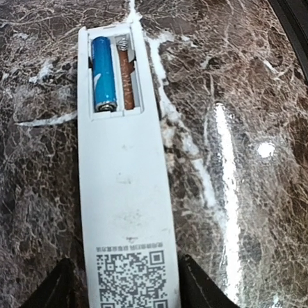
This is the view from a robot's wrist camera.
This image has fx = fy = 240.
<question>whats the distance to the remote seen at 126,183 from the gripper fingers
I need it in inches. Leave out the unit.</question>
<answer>1.5</answer>
